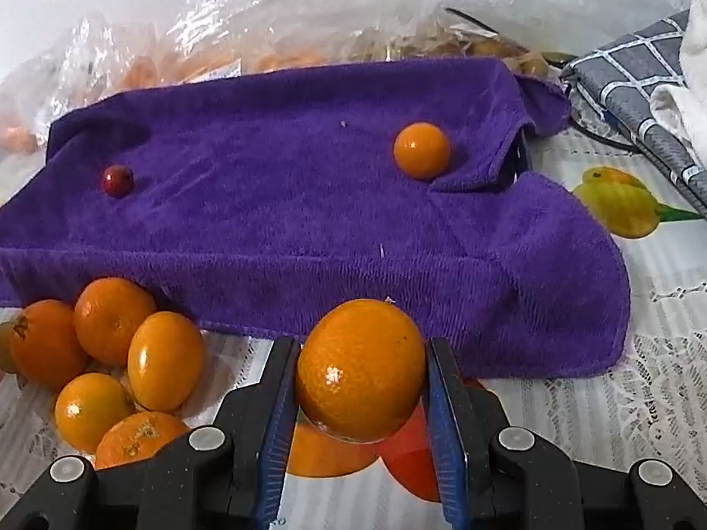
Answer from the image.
### Does dragging the small red fruit at x=117, y=179 rightward take it away from the middle of the image?
(A) yes
(B) no
B

### To tow the orange at x=362, y=364 over to the small red fruit at x=117, y=179, which way should the robot drag it, left or right?
(A) left
(B) right
A

### Where would the grey checked cloth at x=615, y=79 land, bottom or top, once the image is given a quarter-turn clockwise?
(A) bottom
(B) top
A

### Suppose a person claims the orange at x=362, y=364 is closer to the lens than the small red fruit at x=117, y=179. Is that person wrong or right?
(A) wrong
(B) right
B

